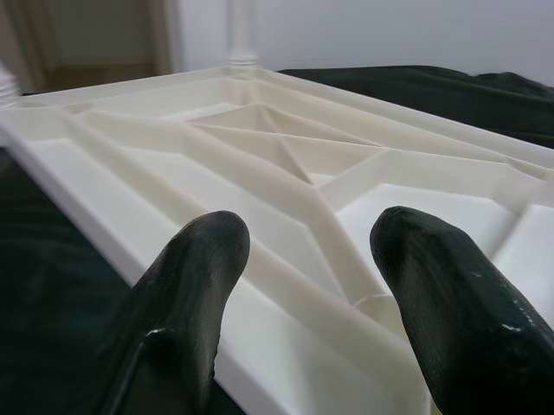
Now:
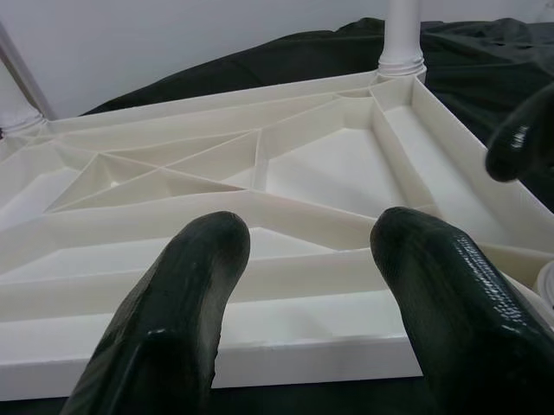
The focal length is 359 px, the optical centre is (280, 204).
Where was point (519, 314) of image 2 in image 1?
on the gripper
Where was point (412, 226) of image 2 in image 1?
on the gripper
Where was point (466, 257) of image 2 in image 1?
on the gripper
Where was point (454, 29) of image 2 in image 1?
out of view
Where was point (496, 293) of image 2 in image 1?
on the gripper
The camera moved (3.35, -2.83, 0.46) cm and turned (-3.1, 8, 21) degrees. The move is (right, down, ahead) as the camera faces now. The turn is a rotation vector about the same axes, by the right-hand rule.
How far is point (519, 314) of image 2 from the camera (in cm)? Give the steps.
Same point in image 1: it moves with the camera, so can't triangulate
Depth by eye ≈ 5.7 cm
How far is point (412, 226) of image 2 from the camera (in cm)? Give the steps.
Same point in image 1: it moves with the camera, so can't triangulate
Depth by eye ≈ 8.2 cm
